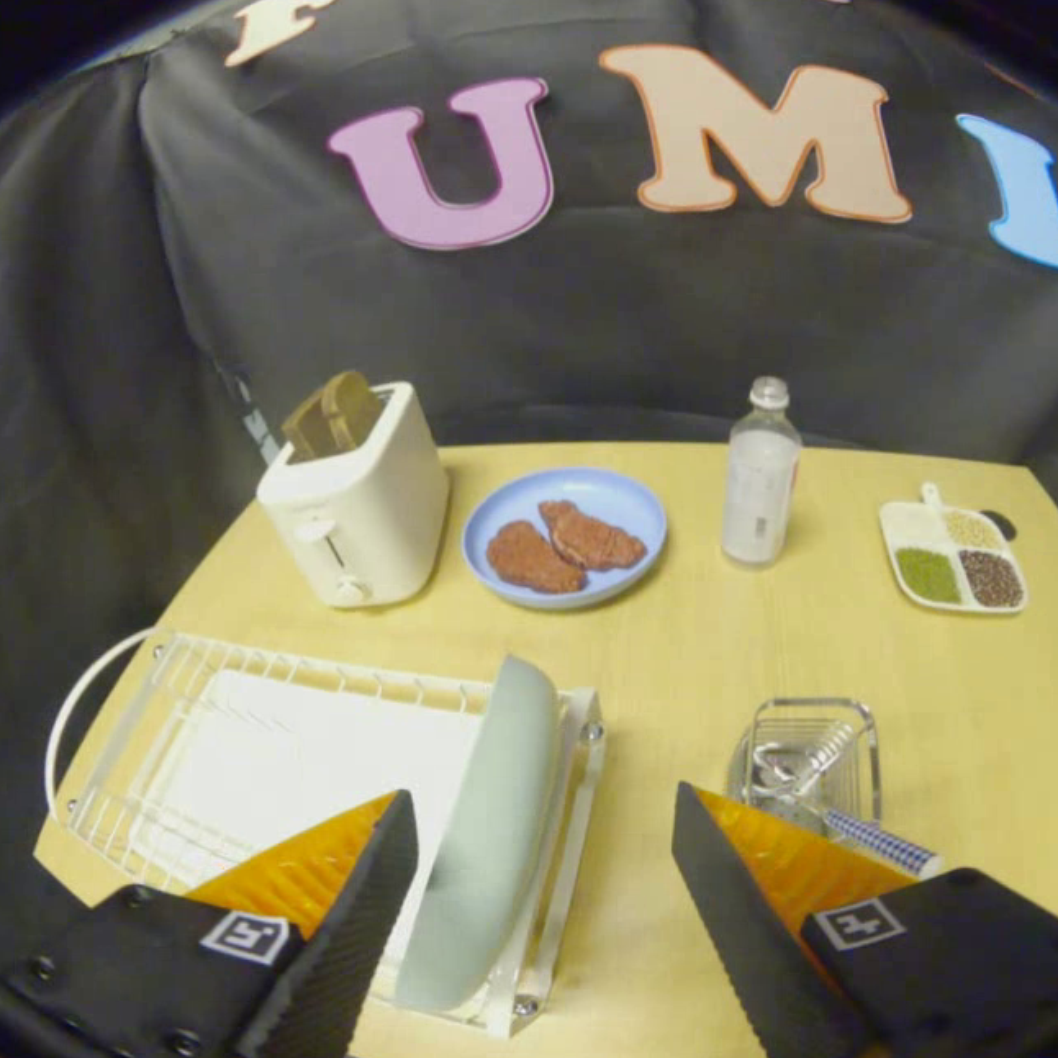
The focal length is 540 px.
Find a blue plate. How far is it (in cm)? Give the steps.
Location: (614, 500)
Edges: (462, 538), (664, 538)
Size in the image = 664 - 462 = 202 px
True size ~ 21.3 cm
Distance = focal length * true size / size in the image = 540 * 21.3 / 202 = 56.9 cm
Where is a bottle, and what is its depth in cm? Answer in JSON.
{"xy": [760, 439], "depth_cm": 40.4}
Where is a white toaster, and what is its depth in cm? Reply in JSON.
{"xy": [352, 505], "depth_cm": 44.6}
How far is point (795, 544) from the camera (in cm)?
51.6
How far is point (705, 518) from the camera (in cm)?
56.7
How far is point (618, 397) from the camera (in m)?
0.782
